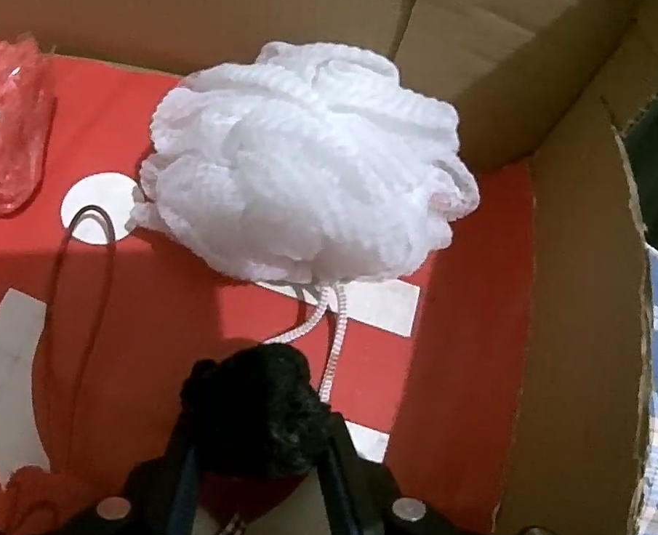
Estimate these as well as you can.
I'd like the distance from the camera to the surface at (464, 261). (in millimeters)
165mm
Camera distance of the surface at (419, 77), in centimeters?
15.5cm
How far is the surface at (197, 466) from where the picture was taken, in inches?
3.7in
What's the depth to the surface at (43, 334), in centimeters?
12.1cm
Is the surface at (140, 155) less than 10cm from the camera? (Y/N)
N
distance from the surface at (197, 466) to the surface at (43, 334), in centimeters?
7.2cm
